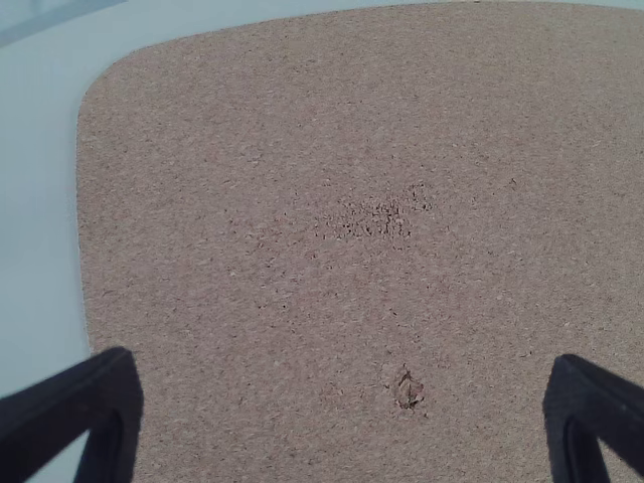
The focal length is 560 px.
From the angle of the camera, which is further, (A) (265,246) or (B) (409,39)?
(B) (409,39)

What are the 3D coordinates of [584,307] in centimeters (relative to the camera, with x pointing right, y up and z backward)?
(10.3, -2.4, -22.1)

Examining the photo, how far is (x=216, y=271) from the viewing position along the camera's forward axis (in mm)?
215

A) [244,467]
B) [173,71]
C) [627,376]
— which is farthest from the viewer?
[173,71]

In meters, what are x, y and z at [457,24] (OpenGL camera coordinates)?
(0.059, 0.121, -0.269)

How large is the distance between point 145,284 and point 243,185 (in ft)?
0.190

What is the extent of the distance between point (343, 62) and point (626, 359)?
19.1cm

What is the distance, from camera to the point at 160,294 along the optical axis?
210mm

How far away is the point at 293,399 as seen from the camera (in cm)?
20.0

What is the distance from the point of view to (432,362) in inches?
8.22

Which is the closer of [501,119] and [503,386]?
[503,386]

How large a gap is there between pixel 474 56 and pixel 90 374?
24.4 centimetres

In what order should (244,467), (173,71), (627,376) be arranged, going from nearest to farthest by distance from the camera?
(244,467) < (627,376) < (173,71)

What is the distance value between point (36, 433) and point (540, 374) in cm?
19.5

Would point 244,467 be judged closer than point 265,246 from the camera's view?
Yes

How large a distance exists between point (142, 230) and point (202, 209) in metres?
0.028

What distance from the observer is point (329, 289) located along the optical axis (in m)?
0.215

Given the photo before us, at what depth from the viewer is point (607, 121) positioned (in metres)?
0.256

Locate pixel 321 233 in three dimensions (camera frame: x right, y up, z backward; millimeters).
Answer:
(-10, 7, -223)

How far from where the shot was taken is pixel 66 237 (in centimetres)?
21.6

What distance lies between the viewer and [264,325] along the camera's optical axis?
209 millimetres

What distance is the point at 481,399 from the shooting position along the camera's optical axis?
205mm
